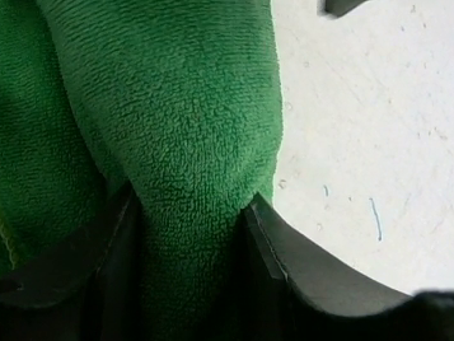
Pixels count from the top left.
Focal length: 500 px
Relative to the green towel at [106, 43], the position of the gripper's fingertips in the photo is lower.
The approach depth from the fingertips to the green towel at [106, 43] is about 1.1 cm.
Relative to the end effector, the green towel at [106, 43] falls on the left.
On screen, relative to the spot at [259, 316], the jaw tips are higher.
